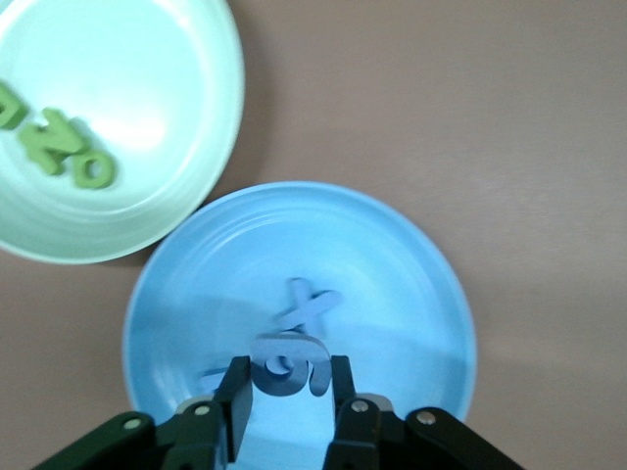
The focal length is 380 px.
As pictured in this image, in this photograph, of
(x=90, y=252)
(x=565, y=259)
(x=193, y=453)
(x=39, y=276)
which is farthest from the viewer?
(x=39, y=276)

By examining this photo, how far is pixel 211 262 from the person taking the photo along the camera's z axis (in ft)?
0.75

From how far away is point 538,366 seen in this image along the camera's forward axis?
0.793ft

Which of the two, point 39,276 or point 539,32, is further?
point 39,276

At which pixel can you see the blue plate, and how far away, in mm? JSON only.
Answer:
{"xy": [410, 283], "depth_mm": 226}

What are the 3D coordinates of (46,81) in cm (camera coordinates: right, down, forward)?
(-17.2, -9.9, 24.0)

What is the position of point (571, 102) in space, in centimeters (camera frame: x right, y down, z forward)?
(15.6, -8.2, 22.9)

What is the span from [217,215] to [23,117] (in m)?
0.15

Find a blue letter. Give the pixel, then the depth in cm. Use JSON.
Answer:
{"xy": [288, 364], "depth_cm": 15.7}

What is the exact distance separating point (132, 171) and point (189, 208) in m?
0.06

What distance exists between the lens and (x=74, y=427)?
0.862 ft

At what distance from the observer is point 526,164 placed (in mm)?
233

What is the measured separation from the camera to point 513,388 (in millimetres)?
244

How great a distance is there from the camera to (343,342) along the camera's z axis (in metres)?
0.23

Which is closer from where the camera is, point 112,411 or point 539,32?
point 539,32

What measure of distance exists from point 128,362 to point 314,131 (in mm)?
177

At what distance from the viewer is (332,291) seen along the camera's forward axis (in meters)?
0.23

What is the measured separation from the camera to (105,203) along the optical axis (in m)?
0.24
